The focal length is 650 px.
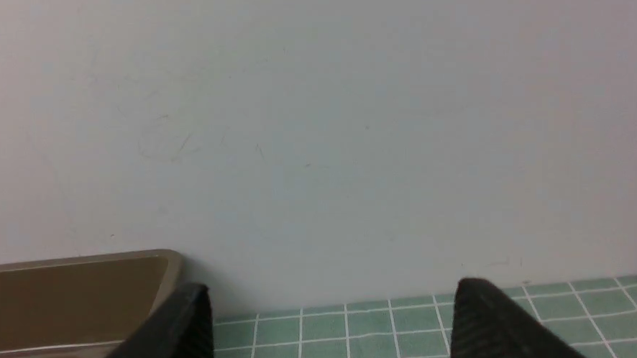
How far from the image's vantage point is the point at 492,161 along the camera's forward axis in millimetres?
651

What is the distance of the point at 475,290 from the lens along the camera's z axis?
0.360 ft

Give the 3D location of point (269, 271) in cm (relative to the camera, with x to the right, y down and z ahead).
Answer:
(-5.2, 9.9, 70.4)

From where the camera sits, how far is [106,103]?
0.623 metres

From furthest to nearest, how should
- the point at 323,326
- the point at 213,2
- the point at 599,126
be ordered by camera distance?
the point at 323,326, the point at 599,126, the point at 213,2

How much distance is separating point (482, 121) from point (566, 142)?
0.087 meters

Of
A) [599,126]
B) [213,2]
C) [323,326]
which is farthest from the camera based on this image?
[323,326]

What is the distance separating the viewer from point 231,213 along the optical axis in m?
0.674

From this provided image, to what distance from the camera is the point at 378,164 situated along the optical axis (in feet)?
2.139

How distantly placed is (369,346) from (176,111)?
29.7cm

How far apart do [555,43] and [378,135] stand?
18.3 cm

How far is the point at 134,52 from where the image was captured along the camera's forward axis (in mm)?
603

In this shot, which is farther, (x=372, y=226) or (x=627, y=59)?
(x=372, y=226)

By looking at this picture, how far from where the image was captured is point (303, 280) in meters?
0.708

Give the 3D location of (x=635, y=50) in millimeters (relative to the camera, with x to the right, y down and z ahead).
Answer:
(292, -119, 606)

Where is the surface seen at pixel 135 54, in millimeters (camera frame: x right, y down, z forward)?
(-171, -116, 603)

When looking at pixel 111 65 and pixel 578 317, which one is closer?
pixel 111 65

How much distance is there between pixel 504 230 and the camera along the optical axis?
0.685m

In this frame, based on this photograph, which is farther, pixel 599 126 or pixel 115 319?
pixel 115 319

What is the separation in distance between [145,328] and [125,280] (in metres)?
0.615

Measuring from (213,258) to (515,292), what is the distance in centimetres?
32.2

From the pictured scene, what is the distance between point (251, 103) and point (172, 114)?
3.07 inches

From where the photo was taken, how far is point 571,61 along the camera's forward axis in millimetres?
609
